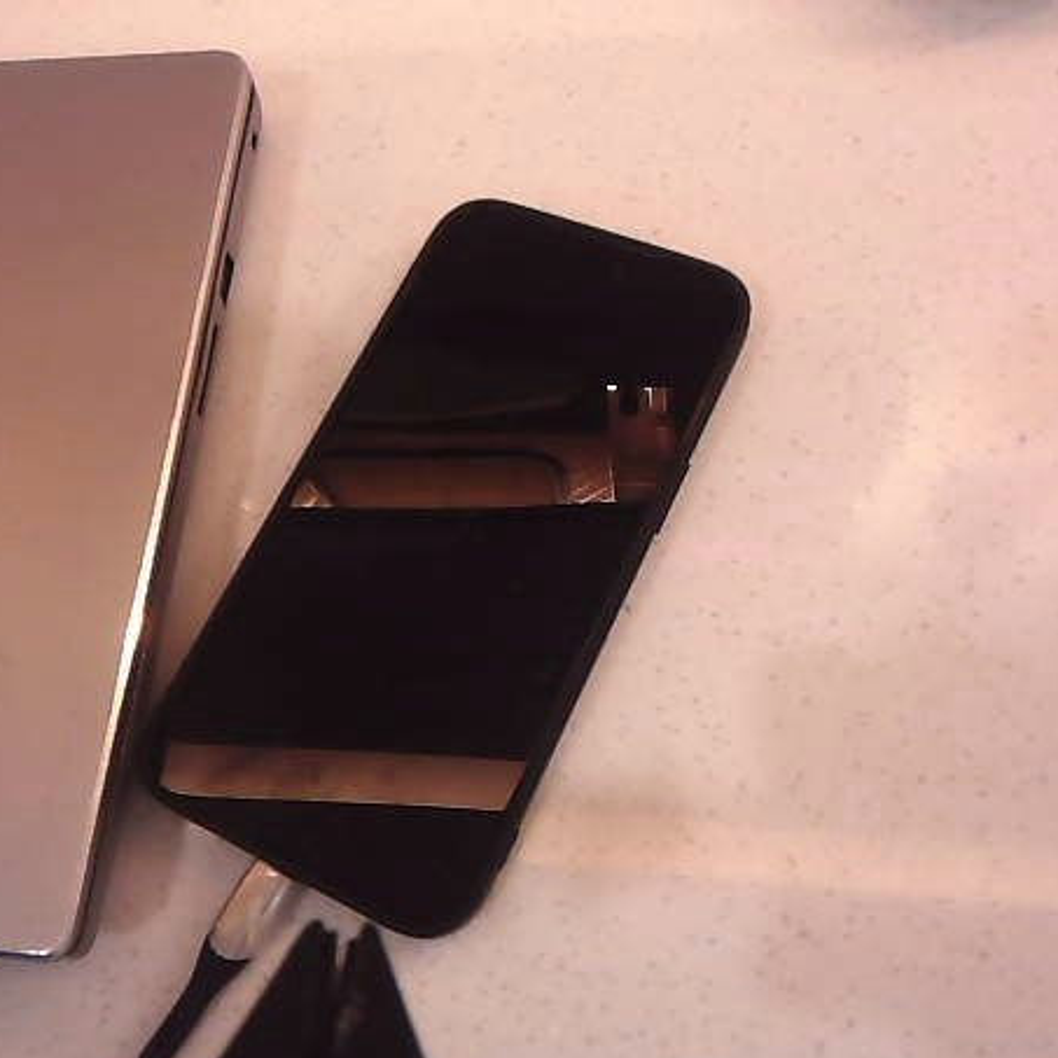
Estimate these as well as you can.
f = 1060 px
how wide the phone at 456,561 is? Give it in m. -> 0.081
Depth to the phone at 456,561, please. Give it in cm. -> 23.3
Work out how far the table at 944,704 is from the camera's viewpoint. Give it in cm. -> 21.6
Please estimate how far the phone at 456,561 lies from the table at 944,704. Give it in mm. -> 104
